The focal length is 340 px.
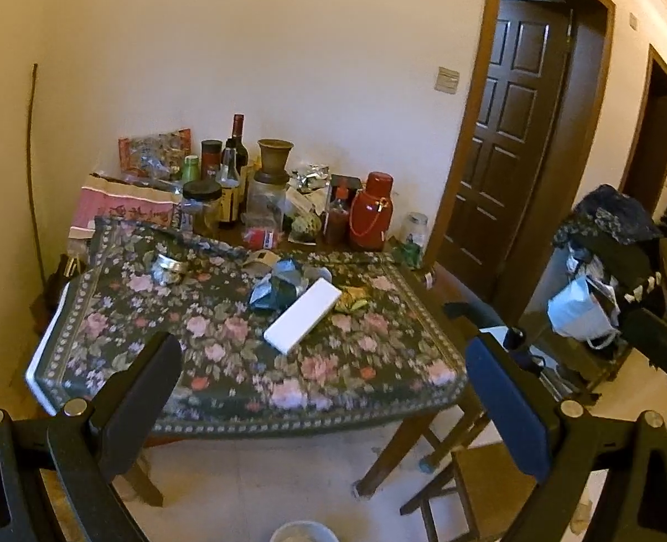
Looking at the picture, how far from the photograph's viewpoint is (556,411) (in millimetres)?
69

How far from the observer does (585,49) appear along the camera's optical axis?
108.7 cm

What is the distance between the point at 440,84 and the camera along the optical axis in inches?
39.05

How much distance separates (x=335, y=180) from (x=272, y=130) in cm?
28.1

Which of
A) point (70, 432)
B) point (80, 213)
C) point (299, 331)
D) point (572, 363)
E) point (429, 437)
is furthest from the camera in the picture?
point (572, 363)

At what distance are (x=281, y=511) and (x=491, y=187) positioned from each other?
1994 millimetres

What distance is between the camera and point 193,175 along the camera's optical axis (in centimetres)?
83.8

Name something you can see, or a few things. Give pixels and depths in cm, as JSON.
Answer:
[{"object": "brown ceramic vase", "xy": [275, 159], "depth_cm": 74.2}, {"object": "round metal tin", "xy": [169, 267], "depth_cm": 60.4}, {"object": "wooden stool", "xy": [477, 497], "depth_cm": 58.7}, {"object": "dark floral tablecloth", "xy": [190, 325], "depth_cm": 53.9}, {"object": "yellow-green snack wrapper", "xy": [352, 300], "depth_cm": 67.1}, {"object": "wooden table", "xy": [394, 442], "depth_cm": 75.4}]

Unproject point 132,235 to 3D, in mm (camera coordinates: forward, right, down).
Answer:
(638, -432, -69)

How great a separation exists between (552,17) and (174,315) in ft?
7.10

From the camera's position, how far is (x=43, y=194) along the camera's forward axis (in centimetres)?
83.6

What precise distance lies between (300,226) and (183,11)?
720 millimetres

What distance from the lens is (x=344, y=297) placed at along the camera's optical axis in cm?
67.8

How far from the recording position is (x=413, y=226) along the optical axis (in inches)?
47.48

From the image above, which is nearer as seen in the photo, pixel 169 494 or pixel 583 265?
pixel 169 494

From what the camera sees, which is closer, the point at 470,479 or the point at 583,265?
the point at 470,479

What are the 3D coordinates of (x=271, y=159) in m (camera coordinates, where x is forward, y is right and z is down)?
(0.739, -0.142, -0.253)

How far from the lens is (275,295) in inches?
22.65
